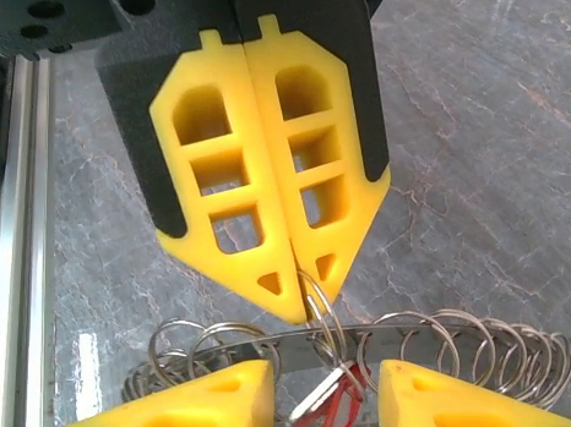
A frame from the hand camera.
Query: Identify whichever of the spot at pixel (261, 316) and the spot at pixel (279, 78) lies farther from the camera.
Result: The spot at pixel (261, 316).
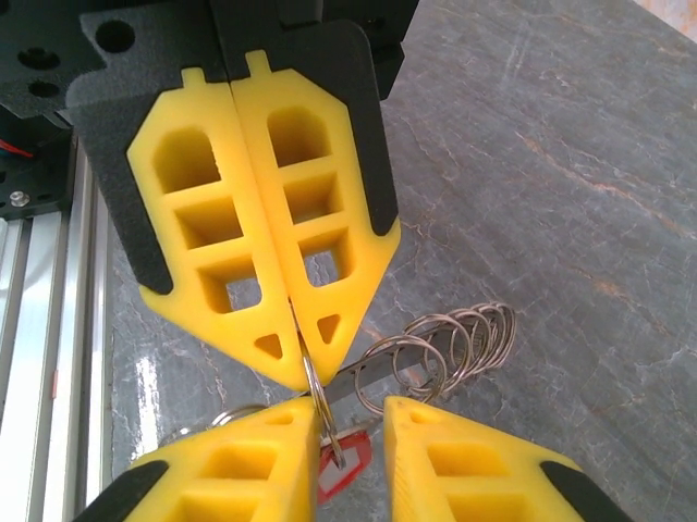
Query: Identify whichever of the spot at pixel (433, 110) and the spot at pixel (679, 345) lies farther from the camera.
Result: The spot at pixel (433, 110).
